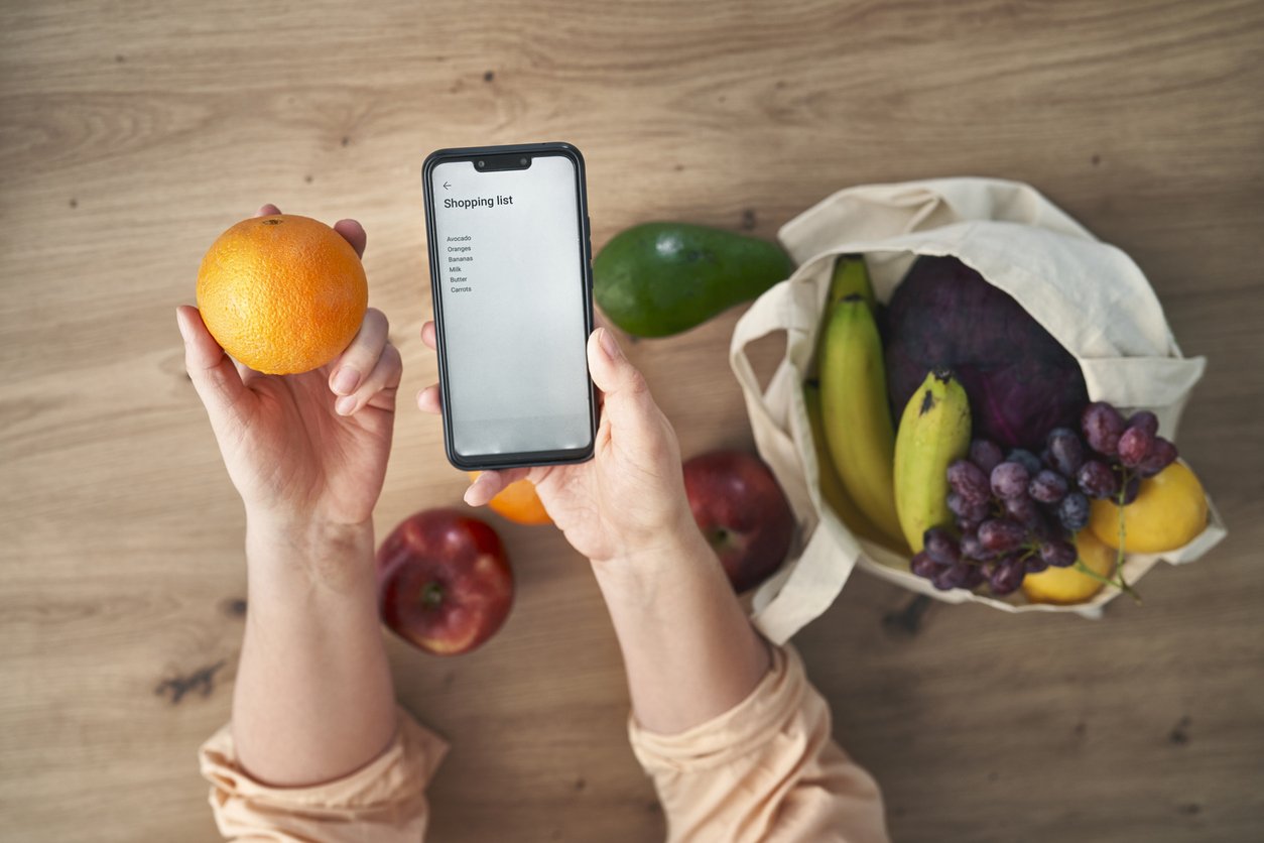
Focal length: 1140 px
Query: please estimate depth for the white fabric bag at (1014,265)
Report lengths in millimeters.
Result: 605 mm
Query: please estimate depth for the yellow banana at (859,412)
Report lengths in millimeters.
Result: 651 mm
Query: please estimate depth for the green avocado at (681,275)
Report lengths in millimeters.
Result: 649 mm
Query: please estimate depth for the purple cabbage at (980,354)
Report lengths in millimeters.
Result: 616 mm
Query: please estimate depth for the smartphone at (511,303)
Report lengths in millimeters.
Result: 536 mm
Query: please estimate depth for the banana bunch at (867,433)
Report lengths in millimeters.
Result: 653 mm
